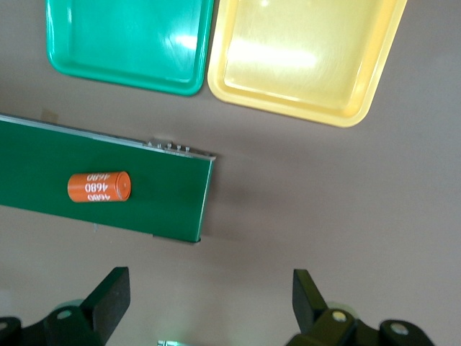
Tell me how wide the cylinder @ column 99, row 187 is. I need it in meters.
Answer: I'd put it at 0.044 meters.
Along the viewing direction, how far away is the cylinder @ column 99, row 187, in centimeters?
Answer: 43.1 centimeters, roughly.
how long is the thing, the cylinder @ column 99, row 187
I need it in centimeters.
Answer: It's about 9.5 centimeters long.
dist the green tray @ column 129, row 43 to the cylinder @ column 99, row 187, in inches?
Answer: 9.4 inches
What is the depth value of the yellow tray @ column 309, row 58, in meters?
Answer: I'd estimate 0.452 meters.
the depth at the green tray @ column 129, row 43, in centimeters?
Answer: Roughly 45.5 centimeters from the viewpoint.
